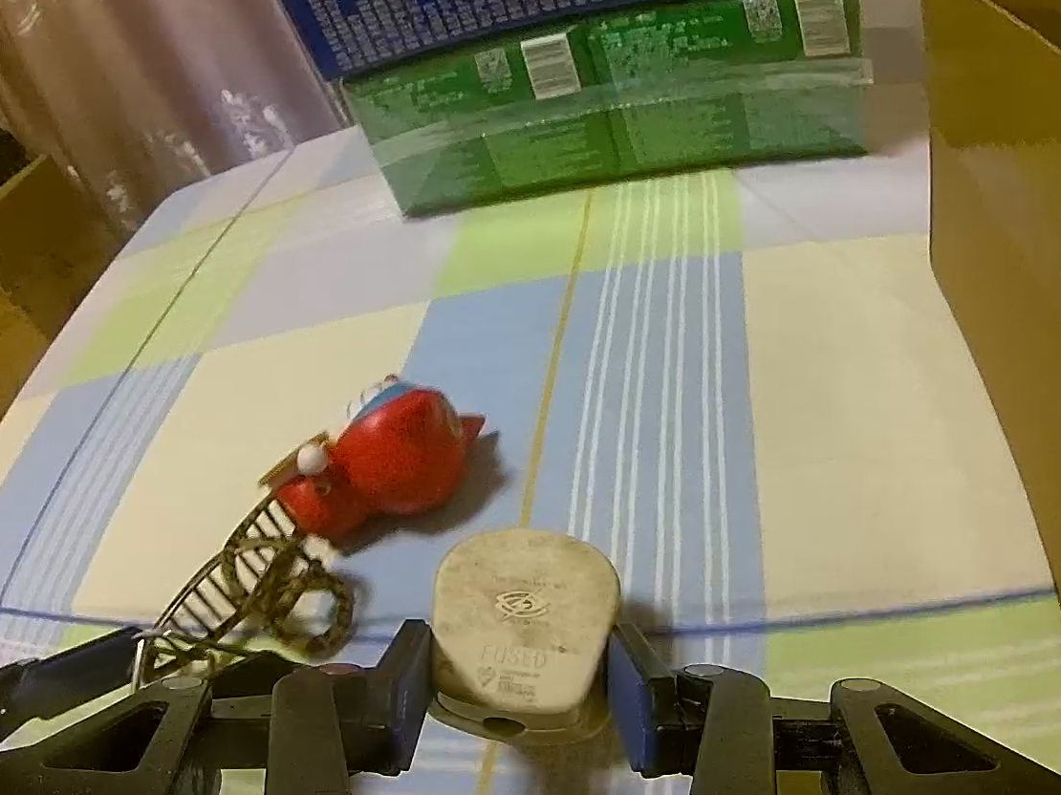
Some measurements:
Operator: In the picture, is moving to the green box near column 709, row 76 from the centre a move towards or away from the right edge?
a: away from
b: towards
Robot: b: towards
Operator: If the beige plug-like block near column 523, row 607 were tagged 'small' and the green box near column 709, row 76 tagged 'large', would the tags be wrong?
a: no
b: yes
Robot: a: no
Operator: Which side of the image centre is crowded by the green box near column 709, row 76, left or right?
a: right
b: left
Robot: a: right
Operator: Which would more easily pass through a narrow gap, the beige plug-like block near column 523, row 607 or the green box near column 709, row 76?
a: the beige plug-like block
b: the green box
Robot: a: the beige plug-like block
